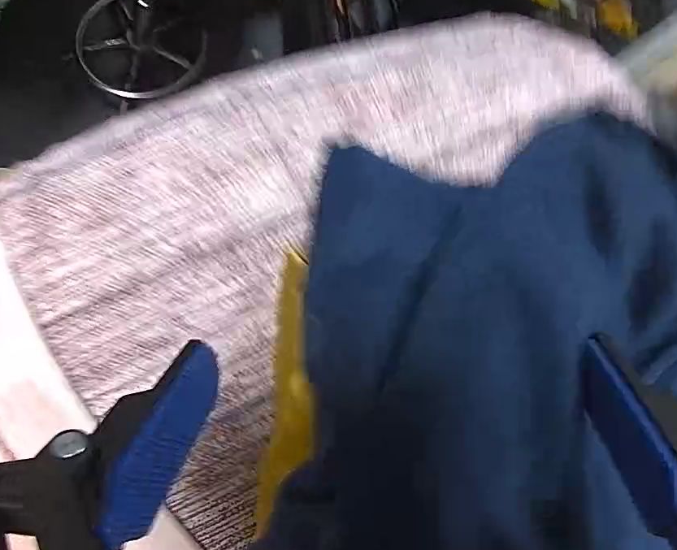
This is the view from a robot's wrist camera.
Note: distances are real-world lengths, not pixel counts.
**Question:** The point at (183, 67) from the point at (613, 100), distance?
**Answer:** It's about 87.1cm.

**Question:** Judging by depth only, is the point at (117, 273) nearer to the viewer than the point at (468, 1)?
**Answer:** Yep.

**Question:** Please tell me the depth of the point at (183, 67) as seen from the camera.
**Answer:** 96.1cm or so.

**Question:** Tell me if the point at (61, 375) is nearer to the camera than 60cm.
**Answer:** Yep.

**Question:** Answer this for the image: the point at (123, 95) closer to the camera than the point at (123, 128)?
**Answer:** Nope.

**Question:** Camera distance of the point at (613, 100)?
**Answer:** 37.8cm or so.

